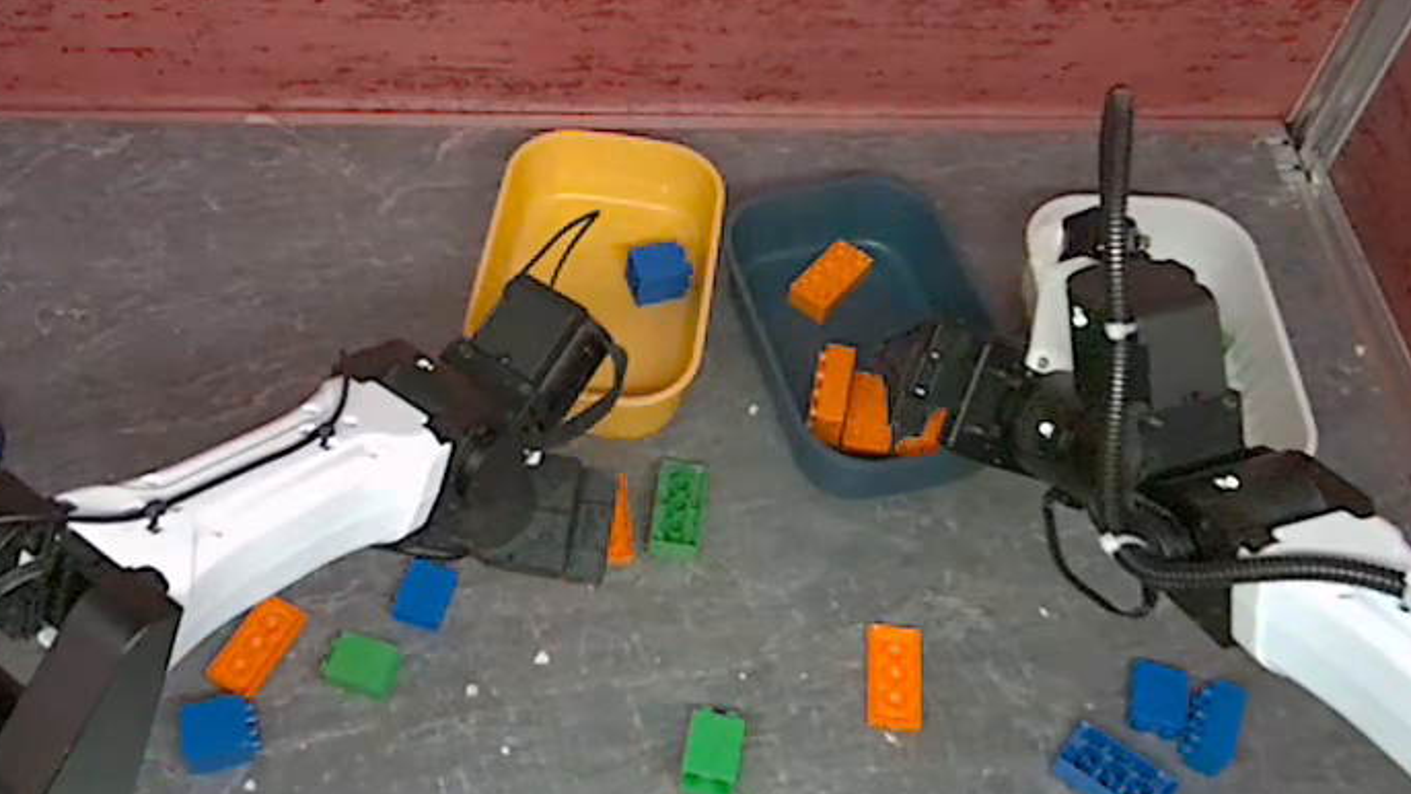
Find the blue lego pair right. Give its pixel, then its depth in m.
(1206, 720), 0.897 m
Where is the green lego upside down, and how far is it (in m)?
(683, 488), 1.003 m
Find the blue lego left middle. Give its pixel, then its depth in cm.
(219, 733), 88.9 cm
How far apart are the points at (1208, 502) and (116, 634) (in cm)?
43.9
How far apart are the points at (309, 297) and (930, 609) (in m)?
0.499
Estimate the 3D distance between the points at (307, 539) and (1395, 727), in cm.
40.9
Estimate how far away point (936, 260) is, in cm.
109.5
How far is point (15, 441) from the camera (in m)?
1.044
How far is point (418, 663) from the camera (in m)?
0.939
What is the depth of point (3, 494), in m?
0.512
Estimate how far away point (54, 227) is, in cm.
116.9
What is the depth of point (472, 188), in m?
1.199
